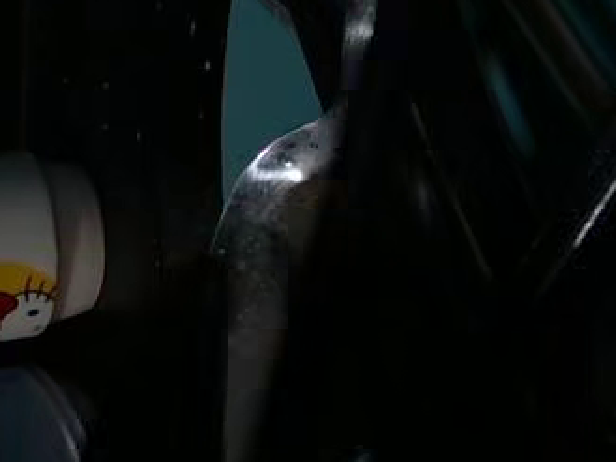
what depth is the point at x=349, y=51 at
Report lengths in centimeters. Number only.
9.2
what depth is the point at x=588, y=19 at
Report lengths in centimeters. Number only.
8.7
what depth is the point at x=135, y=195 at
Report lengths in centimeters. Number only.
28.8
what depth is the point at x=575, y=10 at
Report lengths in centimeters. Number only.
8.7
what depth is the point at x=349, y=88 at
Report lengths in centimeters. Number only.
9.3
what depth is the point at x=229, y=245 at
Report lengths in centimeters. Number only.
9.4
